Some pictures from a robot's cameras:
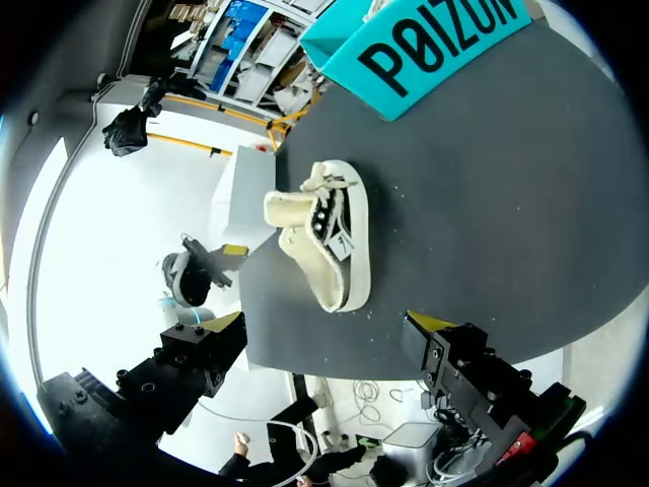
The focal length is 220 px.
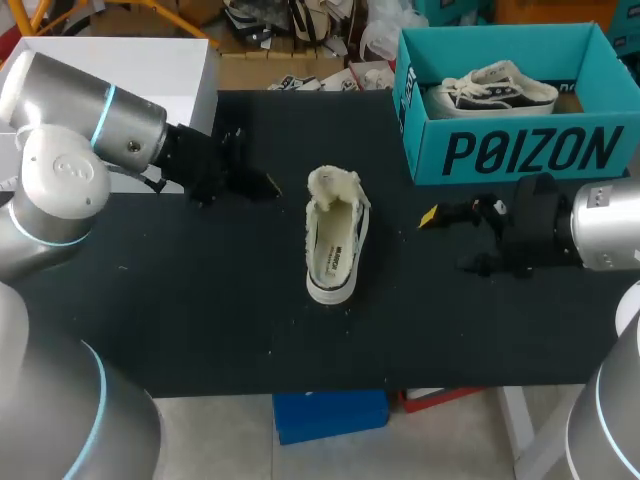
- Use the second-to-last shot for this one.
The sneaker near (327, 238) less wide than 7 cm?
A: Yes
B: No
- B
